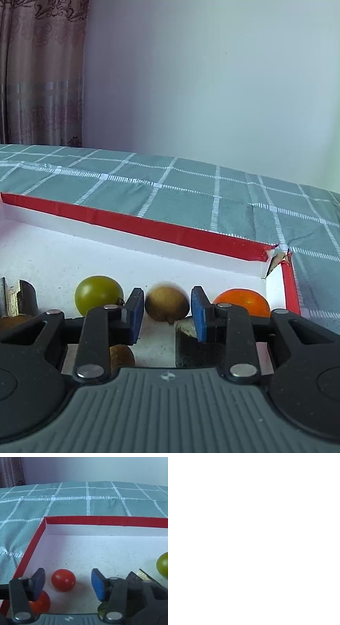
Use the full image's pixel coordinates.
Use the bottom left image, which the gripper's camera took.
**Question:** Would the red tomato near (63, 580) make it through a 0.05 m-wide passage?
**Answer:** Yes

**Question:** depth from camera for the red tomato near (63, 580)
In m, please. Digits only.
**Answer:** 0.160

